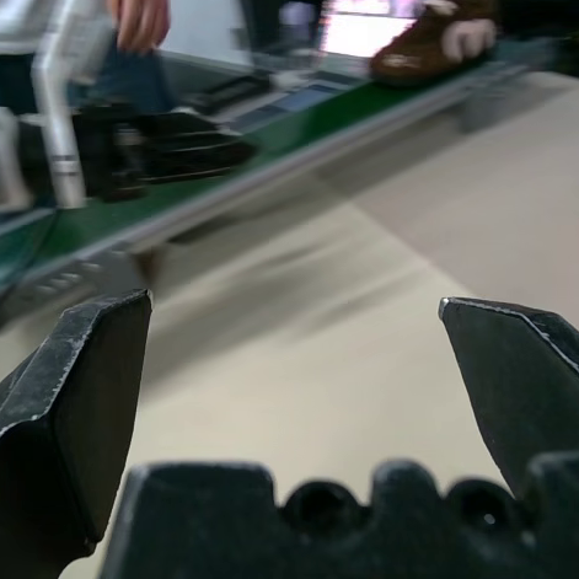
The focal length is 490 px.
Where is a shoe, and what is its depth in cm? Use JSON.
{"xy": [454, 32], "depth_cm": 48.2}
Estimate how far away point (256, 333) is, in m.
0.39
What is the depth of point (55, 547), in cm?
6.5
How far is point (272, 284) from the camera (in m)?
0.43
